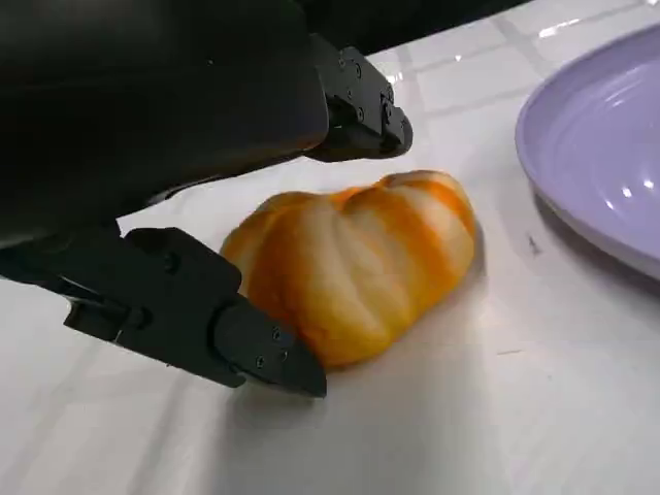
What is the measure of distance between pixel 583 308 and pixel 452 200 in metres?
0.060

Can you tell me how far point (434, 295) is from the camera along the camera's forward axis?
0.499 feet

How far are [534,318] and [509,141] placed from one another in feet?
0.409

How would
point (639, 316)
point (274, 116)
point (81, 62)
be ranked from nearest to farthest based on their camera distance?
point (81, 62) → point (274, 116) → point (639, 316)

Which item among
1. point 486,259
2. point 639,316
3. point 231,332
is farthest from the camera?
point 486,259

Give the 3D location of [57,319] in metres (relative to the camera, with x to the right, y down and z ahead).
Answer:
(-0.173, 0.044, 0.250)

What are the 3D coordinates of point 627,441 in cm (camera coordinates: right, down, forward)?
(7.8, 5.2, 10.7)

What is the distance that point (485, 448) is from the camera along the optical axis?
0.118m

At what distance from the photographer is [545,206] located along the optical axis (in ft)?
0.599

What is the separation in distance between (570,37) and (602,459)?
0.311 meters

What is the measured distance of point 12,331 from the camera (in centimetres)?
25.5

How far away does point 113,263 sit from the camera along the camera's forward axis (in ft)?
0.261

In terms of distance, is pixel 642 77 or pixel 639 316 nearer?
pixel 639 316

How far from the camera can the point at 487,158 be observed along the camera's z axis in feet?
0.738

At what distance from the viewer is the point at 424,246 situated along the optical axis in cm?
14.8

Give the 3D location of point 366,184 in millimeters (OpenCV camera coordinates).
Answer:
(19, -40, 250)

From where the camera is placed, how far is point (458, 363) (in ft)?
0.460

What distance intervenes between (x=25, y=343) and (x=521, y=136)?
295mm

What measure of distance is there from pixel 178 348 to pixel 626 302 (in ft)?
0.463

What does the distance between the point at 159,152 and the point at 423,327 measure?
122 millimetres

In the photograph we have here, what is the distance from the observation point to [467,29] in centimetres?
39.6

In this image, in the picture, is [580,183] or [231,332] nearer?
[231,332]

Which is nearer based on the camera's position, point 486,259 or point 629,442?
point 629,442
